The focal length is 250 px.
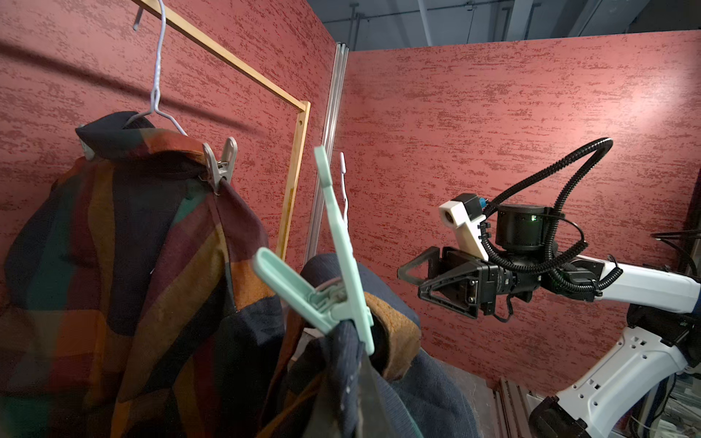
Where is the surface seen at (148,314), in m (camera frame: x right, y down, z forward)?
(-0.165, 0.075, 0.204)

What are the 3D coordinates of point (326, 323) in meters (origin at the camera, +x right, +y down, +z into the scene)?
(-0.008, 0.036, 0.089)

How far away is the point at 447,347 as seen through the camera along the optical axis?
809 millimetres

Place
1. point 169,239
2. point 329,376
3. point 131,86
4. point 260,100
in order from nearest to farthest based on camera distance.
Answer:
point 329,376 → point 169,239 → point 131,86 → point 260,100

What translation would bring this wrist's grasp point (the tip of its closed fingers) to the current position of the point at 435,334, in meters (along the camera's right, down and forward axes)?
(0.295, 0.318, 0.730)

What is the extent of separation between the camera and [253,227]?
8.01 inches

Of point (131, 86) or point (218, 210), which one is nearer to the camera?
point (218, 210)

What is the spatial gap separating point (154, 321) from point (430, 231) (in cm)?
76.3

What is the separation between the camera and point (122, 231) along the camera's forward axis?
0.883 ft

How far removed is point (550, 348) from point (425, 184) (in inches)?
22.17

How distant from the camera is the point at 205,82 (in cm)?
51.4

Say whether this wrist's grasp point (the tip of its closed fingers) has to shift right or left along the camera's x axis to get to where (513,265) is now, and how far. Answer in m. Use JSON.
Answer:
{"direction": "right", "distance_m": 0.226}

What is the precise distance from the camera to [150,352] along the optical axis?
205mm

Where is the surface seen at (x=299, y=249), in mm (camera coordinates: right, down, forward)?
(-189, 120, 972)

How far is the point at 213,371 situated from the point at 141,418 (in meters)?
0.093

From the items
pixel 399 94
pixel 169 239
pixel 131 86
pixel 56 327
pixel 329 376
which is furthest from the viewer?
pixel 399 94

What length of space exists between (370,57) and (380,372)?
101.0cm

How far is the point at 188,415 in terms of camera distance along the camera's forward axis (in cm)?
22.4

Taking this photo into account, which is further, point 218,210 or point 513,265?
point 513,265

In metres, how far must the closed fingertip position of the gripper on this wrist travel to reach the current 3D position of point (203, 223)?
0.181

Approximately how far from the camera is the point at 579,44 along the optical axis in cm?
65.7

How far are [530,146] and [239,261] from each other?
0.826m

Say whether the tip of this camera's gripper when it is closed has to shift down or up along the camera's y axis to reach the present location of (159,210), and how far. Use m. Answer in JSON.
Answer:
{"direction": "up", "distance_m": 0.057}

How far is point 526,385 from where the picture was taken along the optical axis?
28.37 inches

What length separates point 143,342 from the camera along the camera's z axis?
0.203 metres

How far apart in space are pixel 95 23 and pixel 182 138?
0.327m

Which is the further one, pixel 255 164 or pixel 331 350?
pixel 255 164
